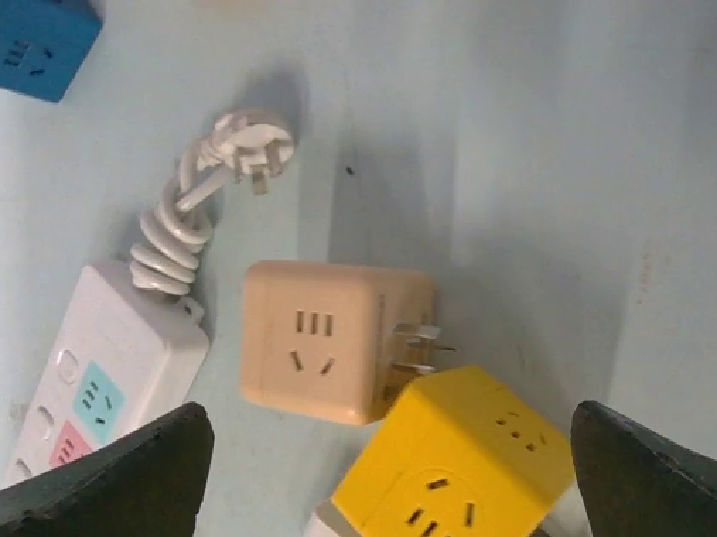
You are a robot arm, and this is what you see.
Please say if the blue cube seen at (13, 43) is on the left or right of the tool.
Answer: I'd say left.
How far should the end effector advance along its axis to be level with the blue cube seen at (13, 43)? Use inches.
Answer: It's 10 inches.
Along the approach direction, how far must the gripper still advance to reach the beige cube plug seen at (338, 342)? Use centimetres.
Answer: Looks like 5 centimetres.
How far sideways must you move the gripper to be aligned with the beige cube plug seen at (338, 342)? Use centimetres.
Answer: Looks like 2 centimetres to the left.
